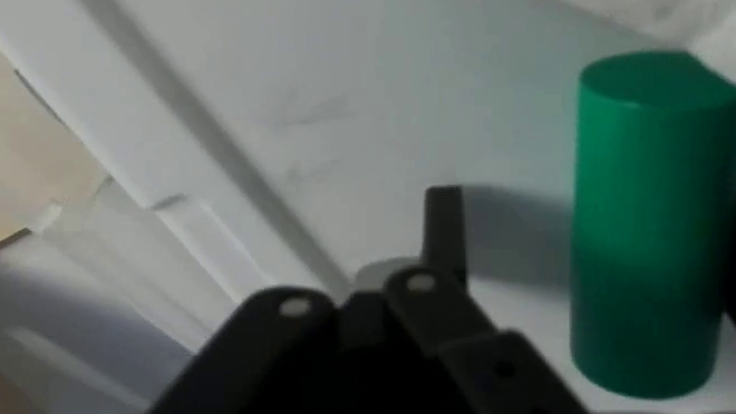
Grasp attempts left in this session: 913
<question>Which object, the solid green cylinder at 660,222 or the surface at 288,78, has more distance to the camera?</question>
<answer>surface at 288,78</answer>
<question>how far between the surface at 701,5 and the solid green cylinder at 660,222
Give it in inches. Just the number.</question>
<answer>1.8</answer>
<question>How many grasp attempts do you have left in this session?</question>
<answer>913 grasp attempts</answer>
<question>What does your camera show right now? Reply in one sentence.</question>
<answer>A green cylinder stands on a pale surface to the right of my dark gripper, with the edge of the surface running diagonally on the left.</answer>
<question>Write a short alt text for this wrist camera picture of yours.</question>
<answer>A black robot gripper beside a green cylinder on a whitish surface.</answer>
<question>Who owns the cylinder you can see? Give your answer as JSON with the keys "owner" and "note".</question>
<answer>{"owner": null, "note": "The photo can't show who owns the cylinder."}</answer>
